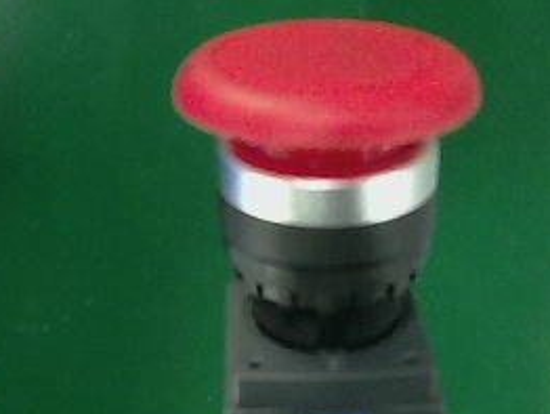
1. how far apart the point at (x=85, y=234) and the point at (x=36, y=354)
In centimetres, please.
3.0 cm.
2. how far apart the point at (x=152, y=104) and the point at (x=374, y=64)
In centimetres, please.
8.4 cm.
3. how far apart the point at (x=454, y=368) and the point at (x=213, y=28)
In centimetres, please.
9.8 cm.
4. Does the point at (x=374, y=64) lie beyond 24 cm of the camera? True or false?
False.
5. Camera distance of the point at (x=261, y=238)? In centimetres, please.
13.5 cm.
